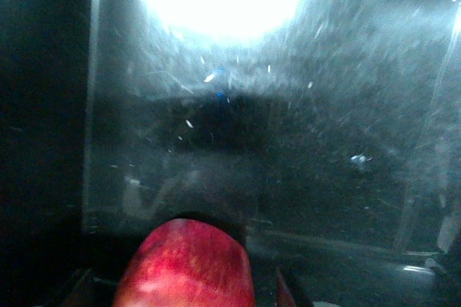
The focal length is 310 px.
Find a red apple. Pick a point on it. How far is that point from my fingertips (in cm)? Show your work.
Where the fingertips would meet: pixel (186, 274), depth: about 16.4 cm
Red apple: pixel (184, 287), depth: about 13.5 cm
Ahead = object depth - fingertip depth = 13.5 - 16.4 = -2.9 cm
Right of the fingertips: about 0.1 cm
Down from the fingertips: about -0.6 cm
Total distance = sqrt(ahead^2 + right^2 + down^2) = sqrt((-2.9)^2 + 0.1^2 + (-0.6)^2) = 3.0 cm
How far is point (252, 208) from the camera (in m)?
0.178
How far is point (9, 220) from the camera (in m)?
0.129
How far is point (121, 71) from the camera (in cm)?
16.0
